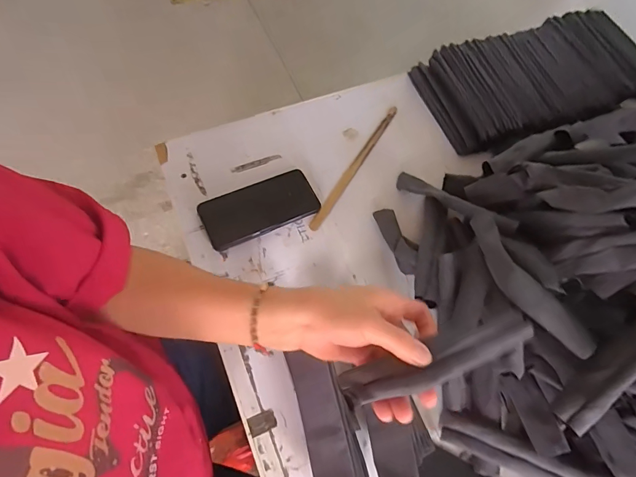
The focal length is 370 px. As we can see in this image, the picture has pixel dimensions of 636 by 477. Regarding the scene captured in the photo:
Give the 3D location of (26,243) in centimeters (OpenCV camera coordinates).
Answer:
(-19.6, 0.3, 25.1)

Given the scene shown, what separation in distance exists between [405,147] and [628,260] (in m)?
0.35

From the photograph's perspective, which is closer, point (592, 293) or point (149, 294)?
point (149, 294)

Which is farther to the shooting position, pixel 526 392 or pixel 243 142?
pixel 243 142

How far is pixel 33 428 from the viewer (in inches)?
8.53

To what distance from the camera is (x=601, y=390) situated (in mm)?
344

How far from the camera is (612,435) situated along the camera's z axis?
0.35 m

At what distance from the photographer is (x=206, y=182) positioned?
568mm

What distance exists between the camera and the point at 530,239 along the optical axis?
0.47 m

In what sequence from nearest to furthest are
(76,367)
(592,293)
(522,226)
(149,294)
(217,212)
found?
(76,367) → (149,294) → (592,293) → (522,226) → (217,212)

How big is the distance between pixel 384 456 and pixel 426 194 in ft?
1.15

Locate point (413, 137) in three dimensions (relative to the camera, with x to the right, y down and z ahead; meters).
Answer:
(0.161, -0.169, 0.629)

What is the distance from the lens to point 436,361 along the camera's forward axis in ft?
1.02

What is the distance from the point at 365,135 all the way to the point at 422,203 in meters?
0.15

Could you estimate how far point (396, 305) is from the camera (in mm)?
334

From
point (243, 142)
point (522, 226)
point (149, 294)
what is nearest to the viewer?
point (149, 294)

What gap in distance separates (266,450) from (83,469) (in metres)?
0.24

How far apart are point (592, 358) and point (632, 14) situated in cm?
68.4

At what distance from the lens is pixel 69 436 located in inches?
9.20

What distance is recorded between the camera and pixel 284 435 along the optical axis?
17.42 inches

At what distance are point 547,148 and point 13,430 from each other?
25.57 inches

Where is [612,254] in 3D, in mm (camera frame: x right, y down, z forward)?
(302, 17, 382)

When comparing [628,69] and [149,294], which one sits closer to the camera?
[149,294]
